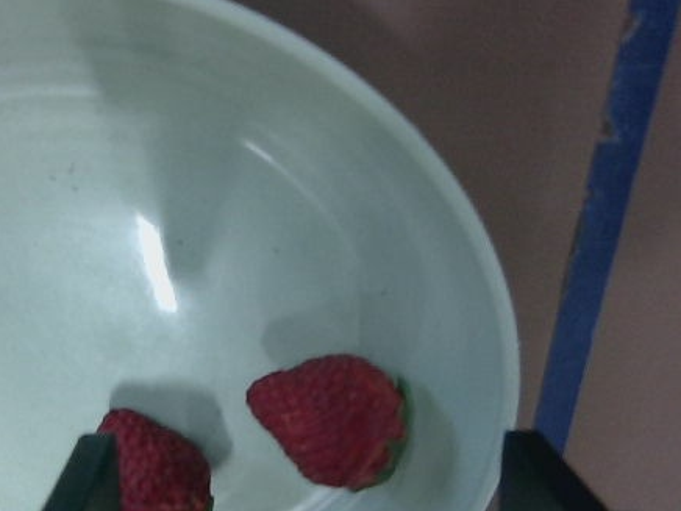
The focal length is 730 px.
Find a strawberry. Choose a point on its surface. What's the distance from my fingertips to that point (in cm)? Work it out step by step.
Where the fingertips would meet: pixel (308, 461), depth: about 15.9 cm
Strawberry: pixel (331, 411), depth: about 16.4 cm
Forward = object depth - fingertip depth = 16.4 - 15.9 = 0.5 cm
Right of the fingertips: about 0.6 cm
Down from the fingertips: about -1.0 cm
Distance = sqrt(forward^2 + right^2 + down^2) = sqrt(0.5^2 + 0.6^2 + (-1.0)^2) = 1.3 cm
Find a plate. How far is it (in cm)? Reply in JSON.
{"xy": [58, 189], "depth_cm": 15.7}
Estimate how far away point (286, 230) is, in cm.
15.7
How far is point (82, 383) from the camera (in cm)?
18.5
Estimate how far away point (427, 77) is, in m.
0.147
